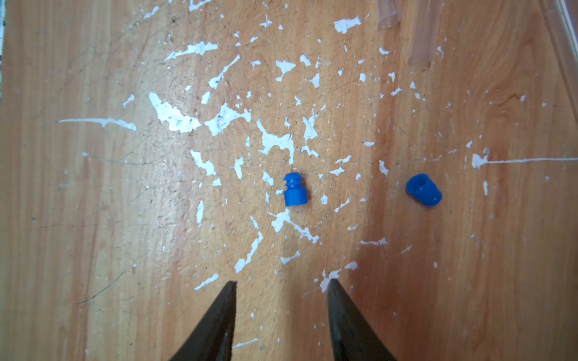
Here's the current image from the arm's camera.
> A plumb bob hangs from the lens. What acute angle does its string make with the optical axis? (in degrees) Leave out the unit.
6
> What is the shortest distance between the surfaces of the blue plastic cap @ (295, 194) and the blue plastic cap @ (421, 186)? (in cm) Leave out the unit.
7.5
